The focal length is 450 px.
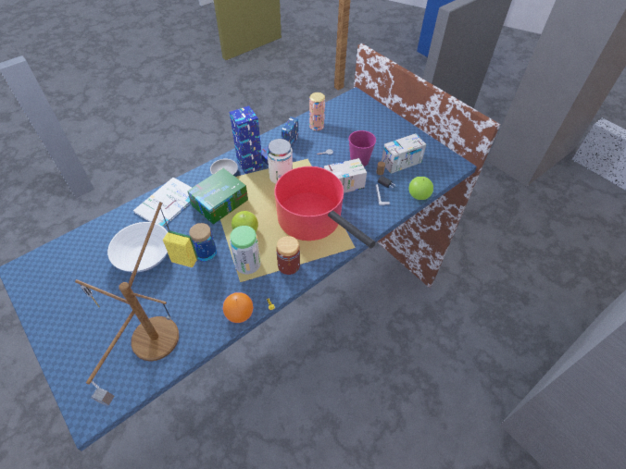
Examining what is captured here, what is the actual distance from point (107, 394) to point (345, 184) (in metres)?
0.869

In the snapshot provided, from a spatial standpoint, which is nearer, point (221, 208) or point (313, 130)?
point (221, 208)

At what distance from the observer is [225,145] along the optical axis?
2739 mm

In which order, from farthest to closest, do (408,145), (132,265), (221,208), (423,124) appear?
(423,124) → (408,145) → (221,208) → (132,265)

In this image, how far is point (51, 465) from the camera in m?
1.653

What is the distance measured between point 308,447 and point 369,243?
977 millimetres

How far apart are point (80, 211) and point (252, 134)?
58.86 inches

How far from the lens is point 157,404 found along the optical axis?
179.2 cm

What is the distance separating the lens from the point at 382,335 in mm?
1989

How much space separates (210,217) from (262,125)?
65.57 inches

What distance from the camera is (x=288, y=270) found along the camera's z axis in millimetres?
1224

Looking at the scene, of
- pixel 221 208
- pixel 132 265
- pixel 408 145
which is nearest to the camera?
pixel 132 265

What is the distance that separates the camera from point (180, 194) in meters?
1.415

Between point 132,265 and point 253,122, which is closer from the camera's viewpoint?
point 132,265

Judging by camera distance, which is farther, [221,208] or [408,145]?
[408,145]

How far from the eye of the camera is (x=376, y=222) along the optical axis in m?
1.368

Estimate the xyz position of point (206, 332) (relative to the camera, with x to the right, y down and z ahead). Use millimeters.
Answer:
(-270, 249, 1140)

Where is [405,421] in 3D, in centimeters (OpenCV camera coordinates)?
(35.9, 72.9, 177.1)

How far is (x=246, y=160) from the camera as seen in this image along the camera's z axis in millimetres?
1447

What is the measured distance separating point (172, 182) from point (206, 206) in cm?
21.9

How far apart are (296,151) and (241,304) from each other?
25.94 inches

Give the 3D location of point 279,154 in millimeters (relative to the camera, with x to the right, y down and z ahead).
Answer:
(-103, -243, 1353)

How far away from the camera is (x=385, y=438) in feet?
5.684
